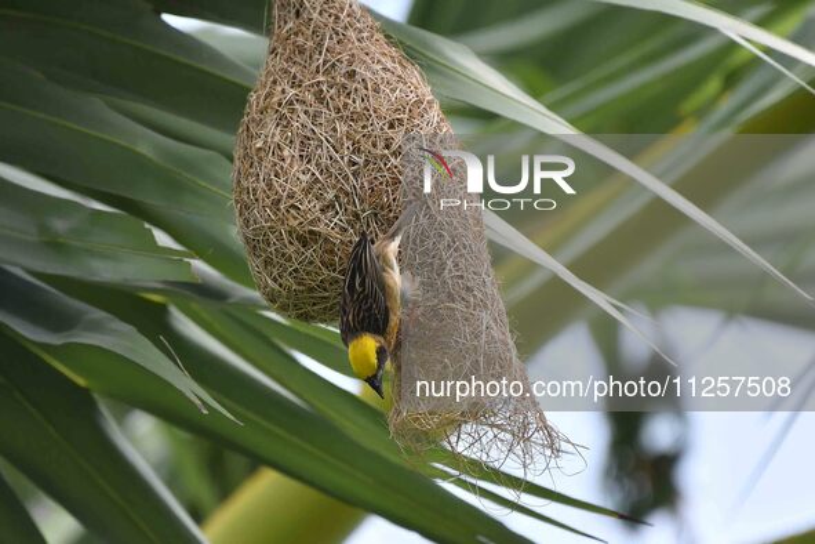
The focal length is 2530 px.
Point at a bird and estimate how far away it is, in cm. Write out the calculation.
Location: (373, 303)
Opposite edges: (363, 380), (406, 209)
Apparent span = sqrt((406 - 363)^2 + (380 - 209)^2) = 176 px
Real span ≈ 12.6 cm
Depth = focal length * real span / apparent span = 2530 * 12.6 / 176 = 181.1 cm
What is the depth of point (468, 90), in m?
1.895
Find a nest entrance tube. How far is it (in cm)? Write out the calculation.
Location: (458, 327)
Opposite edges: (422, 137), (486, 463)
Apparent span = sqrt((486 - 422)^2 + (463 - 137)^2) = 332 px
Real span ≈ 23.6 cm
Depth = focal length * real span / apparent span = 2530 * 23.6 / 332 = 179.8 cm
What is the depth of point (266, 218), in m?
1.882
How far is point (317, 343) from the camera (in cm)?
209.9
